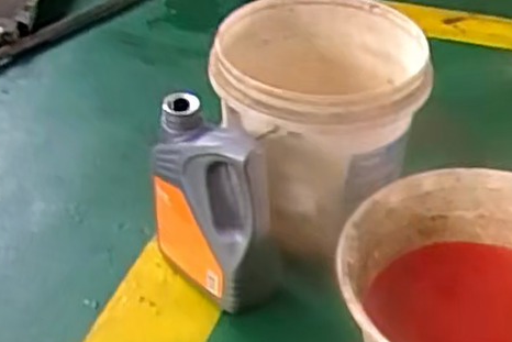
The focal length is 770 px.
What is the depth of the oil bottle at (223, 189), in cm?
92.7
